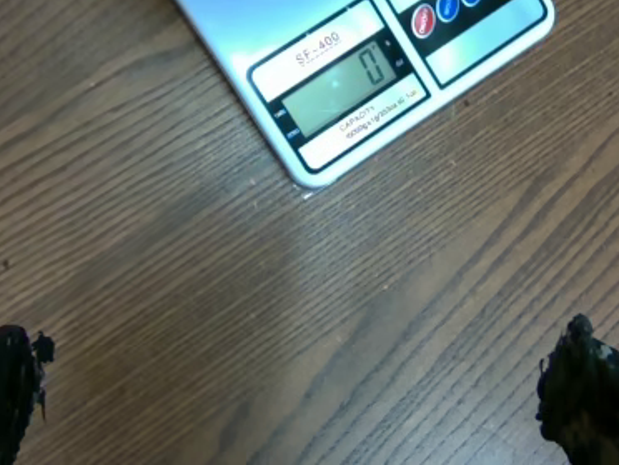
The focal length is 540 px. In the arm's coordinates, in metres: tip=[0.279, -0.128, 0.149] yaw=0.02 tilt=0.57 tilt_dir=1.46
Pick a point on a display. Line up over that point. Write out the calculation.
Display: at (330, 95)
Where the gripper would land: (269, 274)
Error right in the image ≈ 0.026 m
Error up in the image ≈ 0.082 m
Image right, in the arm's axes = (cos(yaw), sin(yaw)) = (cos(0.02), sin(0.02)) = (1.000, 0.020)
Image up, in the arm's axes = (-sin(yaw), cos(yaw)) = (-0.020, 1.000)
Move = error right · image right + error up · image up = 0.026 · (1.000, 0.020) + 0.082 · (-0.020, 1.000) = (0.024, 0.083) m
New position = tip + move = (0.279, -0.128) + (0.024, 0.083) = (0.303, -0.045) m
Distance to move = √(0.024² + 0.083²) = 0.086 m
Already lined up (within 0.02 m)? 0.086 ≥ 0.02, so no
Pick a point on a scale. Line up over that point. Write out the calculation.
Scale: at (356, 20)
Where the gripper would land: (269, 274)
Error right in the image ≈ 0.037 m
Error up in the image ≈ 0.115 m
Image right, in the arm's axes = (cos(yaw), sin(yaw)) = (cos(0.02), sin(0.02)) = (1.000, 0.020)
Image up, in the arm's axes = (-sin(yaw), cos(yaw)) = (-0.020, 1.000)
Move = error right · image right + error up · image up = 0.037 · (1.000, 0.020) + 0.115 · (-0.020, 1.000) = (0.035, 0.116) m
New position = tip + move = (0.279, -0.128) + (0.035, 0.116) = (0.314, -0.012) m
Distance to move = √(0.035² + 0.116²) = 0.121 m
Already lined up (within 0.02 m)? 0.121 ≥ 0.02, so no
